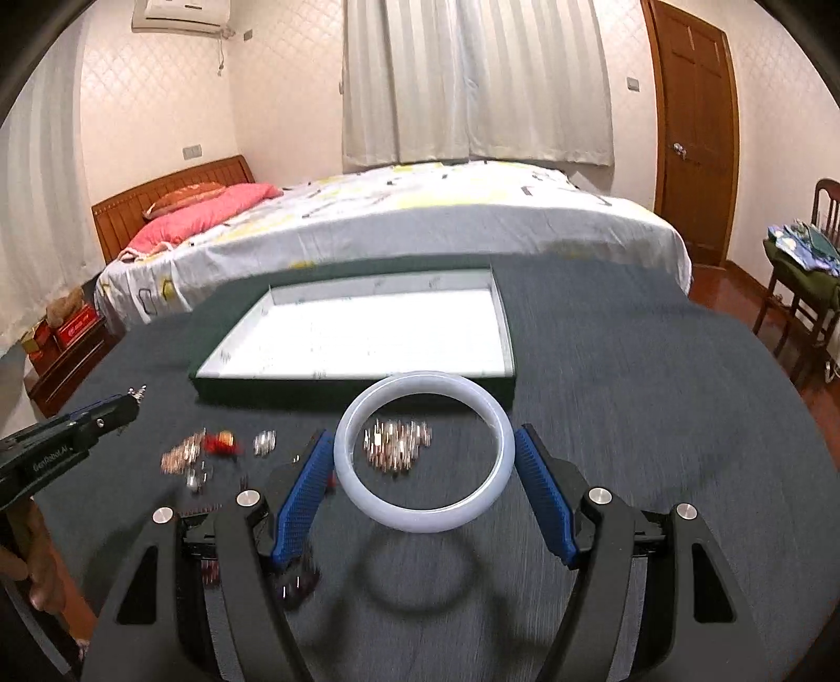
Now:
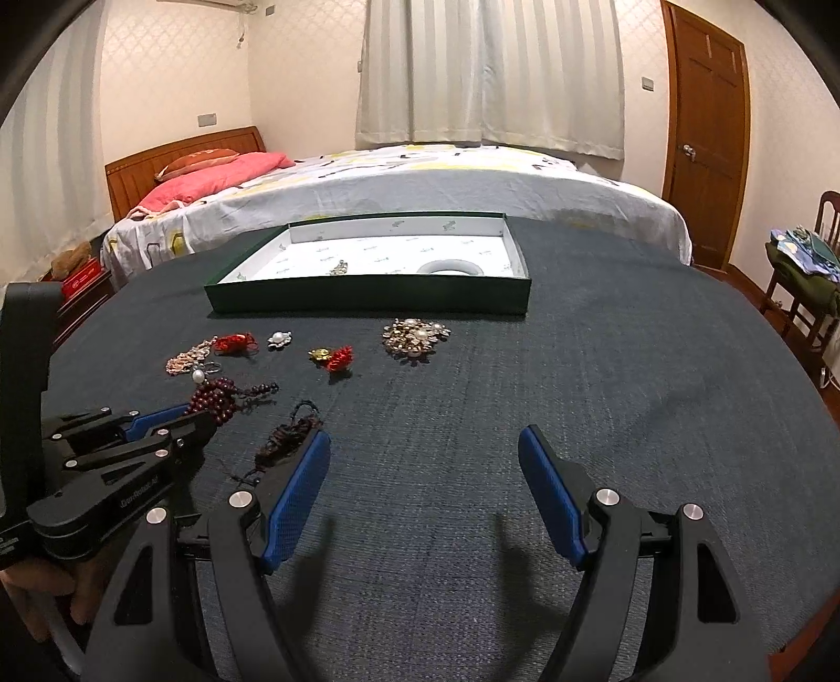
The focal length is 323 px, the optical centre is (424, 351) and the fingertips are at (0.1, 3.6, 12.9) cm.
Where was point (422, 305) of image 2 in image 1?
[403, 402]
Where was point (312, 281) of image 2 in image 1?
[291, 383]
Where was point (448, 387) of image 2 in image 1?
[430, 504]
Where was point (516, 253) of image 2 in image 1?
[503, 321]
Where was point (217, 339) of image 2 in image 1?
[206, 434]
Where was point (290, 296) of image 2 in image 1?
[271, 393]
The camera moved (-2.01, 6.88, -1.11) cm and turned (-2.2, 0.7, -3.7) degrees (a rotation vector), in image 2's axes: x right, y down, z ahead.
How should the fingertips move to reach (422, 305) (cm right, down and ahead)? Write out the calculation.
In image 1: (403, 402)
Lens distortion: small
Without the rotation = (403, 402) rotated by (2.2, -0.7, 3.7) degrees = (396, 388)
Parallax in y = 388 - 305 = 83 px
Pixels from centre = 388 - 351 = 37 px
Depth = (focal length · move down - pixels from centre · move ahead) / parallax = (323 · 6.88 - 37 · (-1.11)) / 83 = (2222.24 - (-41.07)) / 83 = 2263.31 / 83 = 27.3 cm
Right of the camera = (x - centre x) · depth / focal length = (422 - 424) · 27.3 / 323 = -0.2 cm
Down from the camera = (y - centre y) · depth / focal length = (305 - 351) · 27.3 / 323 = -3.9 cm
From the fingertips = (right, down, depth) - fingertips = (-0.2, -3.9, 27.3) - (0.1, 3.6, 12.9) = (-0.3, -7.5, 14.4) cm
Between the fingers? no
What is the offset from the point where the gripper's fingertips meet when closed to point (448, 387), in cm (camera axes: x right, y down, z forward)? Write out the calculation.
In image 1: (430, 504)
Lens distortion: too large to triangulate
Estimated depth ≈ 20.4 cm
Right of the camera = (x - centre x) · depth / focal length = (448 - 424) · 20.4 / 323 = 1.5 cm
Down from the camera = (y - centre y) · depth / focal length = (387 - 351) · 20.4 / 323 = 2.3 cm
From the fingertips = (right, down, depth) - fingertips = (1.5, 2.3, 20.4) - (0.1, 3.6, 12.9) = (1.4, -1.3, 7.5) cm
Between the fingers? no
